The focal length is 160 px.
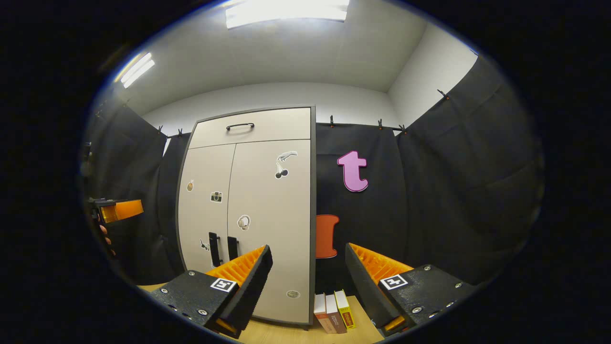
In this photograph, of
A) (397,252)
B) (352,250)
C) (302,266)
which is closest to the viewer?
(352,250)

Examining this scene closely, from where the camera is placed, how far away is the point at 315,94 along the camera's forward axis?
174.9 centimetres

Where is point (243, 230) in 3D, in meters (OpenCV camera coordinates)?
(-0.194, 0.192, 0.414)

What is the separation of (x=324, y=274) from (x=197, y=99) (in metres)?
2.696

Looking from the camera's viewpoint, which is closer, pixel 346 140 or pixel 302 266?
pixel 302 266

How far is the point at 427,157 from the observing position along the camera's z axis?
0.705m

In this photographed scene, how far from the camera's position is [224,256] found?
392mm

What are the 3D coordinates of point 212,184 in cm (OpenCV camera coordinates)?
(-32.9, 3.6, 46.1)

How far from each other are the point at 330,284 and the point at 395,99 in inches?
98.95

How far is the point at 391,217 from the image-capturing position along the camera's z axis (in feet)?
2.632

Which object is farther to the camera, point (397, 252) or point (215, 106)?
point (215, 106)

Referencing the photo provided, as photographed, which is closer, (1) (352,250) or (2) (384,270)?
(2) (384,270)

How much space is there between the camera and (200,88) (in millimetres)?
1499

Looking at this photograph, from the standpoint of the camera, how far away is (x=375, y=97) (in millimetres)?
1801

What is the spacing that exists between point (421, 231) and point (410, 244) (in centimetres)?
13.5

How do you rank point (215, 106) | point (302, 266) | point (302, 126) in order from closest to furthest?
point (302, 266)
point (302, 126)
point (215, 106)

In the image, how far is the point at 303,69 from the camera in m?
1.554

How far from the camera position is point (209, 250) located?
15.64 inches

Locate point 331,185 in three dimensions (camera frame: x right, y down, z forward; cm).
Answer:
(14.6, 6.4, 88.8)

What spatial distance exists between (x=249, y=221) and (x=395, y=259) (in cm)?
90.9

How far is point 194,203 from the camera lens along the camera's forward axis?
44.1cm

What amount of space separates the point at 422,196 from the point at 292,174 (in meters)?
0.800

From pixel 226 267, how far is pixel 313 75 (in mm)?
2290
